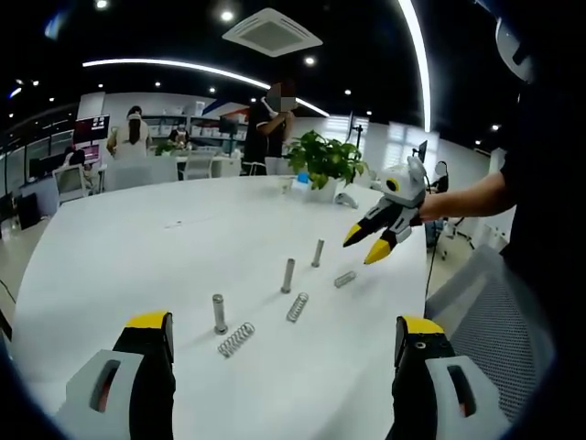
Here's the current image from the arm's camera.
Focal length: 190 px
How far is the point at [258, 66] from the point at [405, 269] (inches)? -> 189.6 inches.
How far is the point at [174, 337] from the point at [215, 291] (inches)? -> 4.1 inches.
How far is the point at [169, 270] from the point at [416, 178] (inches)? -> 17.4 inches.
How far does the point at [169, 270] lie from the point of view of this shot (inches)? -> 11.2 inches.
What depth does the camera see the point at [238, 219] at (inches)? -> 21.7 inches.
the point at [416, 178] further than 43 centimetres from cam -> Nope.
